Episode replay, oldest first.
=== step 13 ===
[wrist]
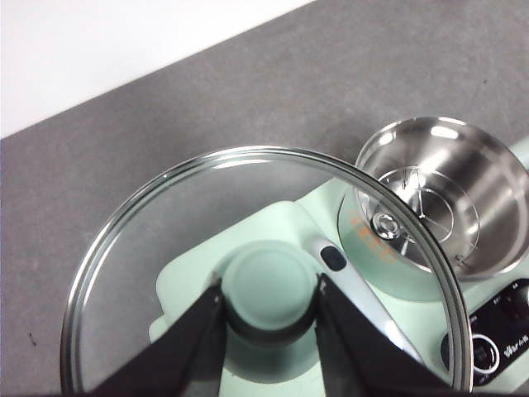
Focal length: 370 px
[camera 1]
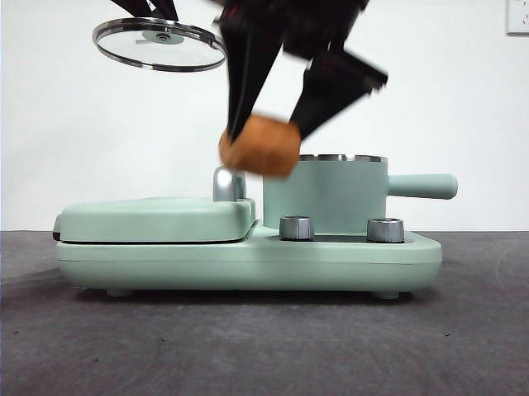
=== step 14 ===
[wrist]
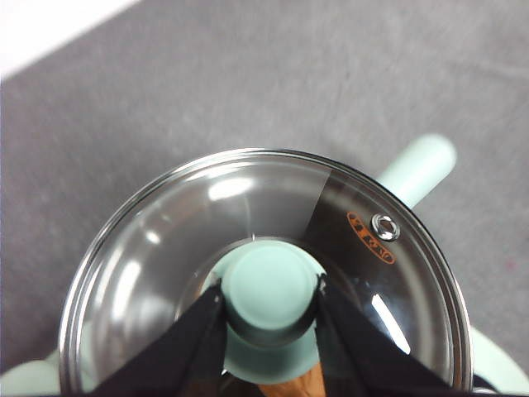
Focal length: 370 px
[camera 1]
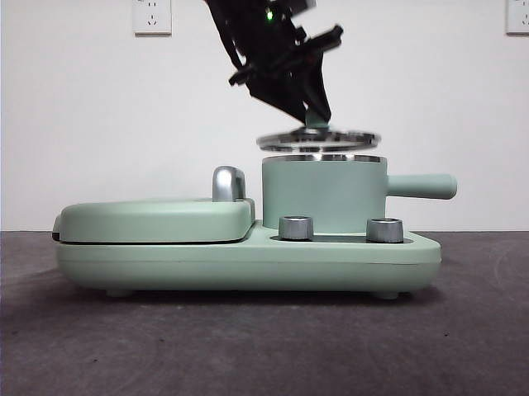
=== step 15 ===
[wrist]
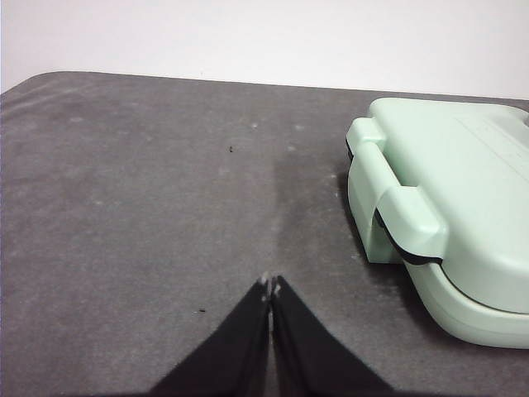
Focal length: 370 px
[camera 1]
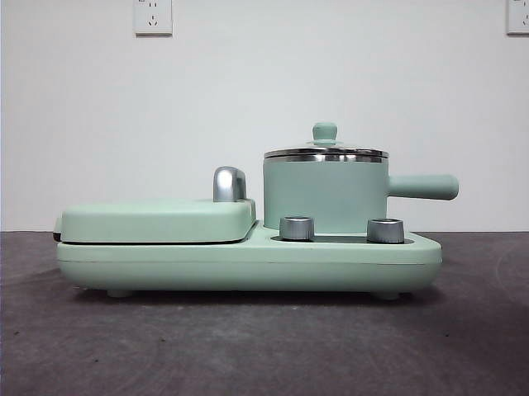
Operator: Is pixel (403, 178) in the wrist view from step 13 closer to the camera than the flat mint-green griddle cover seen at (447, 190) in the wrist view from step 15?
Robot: No.
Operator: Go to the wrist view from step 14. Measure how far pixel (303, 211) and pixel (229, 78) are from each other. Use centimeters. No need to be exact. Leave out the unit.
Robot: 29
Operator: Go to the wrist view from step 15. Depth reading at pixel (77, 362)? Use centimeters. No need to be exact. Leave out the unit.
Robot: 22
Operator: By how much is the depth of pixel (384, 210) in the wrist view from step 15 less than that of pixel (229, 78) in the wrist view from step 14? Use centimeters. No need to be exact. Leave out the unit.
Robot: 18
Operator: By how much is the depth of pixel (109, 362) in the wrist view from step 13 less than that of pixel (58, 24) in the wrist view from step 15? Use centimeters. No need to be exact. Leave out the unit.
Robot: 23
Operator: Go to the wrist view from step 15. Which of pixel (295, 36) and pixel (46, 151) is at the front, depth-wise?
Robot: pixel (46, 151)
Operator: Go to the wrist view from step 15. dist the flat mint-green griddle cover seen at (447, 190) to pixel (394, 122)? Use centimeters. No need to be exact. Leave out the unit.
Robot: 11
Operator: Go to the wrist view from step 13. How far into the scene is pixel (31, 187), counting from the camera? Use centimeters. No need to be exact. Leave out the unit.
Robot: 48
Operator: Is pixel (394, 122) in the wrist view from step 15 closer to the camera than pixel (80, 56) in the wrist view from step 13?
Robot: Yes.
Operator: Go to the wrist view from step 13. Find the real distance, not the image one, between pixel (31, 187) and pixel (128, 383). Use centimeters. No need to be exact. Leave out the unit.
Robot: 50
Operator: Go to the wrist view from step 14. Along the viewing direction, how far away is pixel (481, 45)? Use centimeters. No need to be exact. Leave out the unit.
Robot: 47
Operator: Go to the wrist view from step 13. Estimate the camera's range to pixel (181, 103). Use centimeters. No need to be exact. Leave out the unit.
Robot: 55
